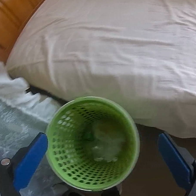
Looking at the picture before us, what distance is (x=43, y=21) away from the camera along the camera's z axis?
59.3 centimetres

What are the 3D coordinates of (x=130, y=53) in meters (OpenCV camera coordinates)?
(0.108, -0.150, 0.423)

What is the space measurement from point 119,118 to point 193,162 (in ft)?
1.157

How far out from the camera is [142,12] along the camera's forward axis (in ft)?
1.561

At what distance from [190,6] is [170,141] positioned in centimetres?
73.3

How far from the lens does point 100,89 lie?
1.388 ft

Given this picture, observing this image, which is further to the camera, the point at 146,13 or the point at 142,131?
the point at 142,131

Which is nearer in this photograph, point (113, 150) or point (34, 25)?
point (113, 150)

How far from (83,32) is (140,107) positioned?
1.194 ft

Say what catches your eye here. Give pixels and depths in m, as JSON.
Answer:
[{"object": "bed", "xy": [135, 40], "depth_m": 0.436}]

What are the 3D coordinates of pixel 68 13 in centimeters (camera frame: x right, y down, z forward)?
(-15.5, -42.7, 57.0)

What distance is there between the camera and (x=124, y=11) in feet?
1.630

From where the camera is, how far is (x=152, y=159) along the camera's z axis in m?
0.746

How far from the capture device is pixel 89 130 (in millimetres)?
572

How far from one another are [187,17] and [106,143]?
2.207ft

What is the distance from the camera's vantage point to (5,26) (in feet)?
1.723

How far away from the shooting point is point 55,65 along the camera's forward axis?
1.592ft

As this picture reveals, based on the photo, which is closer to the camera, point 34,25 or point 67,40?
point 67,40
